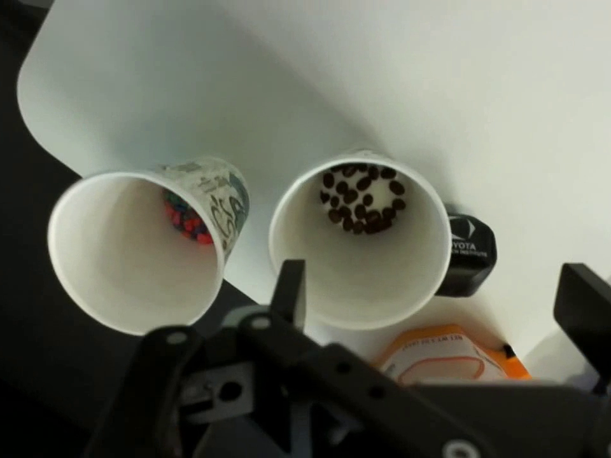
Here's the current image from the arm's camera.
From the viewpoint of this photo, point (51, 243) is 24.2 centimeters away.
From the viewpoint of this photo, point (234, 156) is 33.2 centimeters away.
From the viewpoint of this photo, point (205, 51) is 31.1 centimeters away.
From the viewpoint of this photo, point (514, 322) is 34.6 centimeters away.
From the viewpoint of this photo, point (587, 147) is 29.7 centimeters away.
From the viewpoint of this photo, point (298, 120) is 31.7 centimeters away.
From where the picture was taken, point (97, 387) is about 74.6 centimeters away.
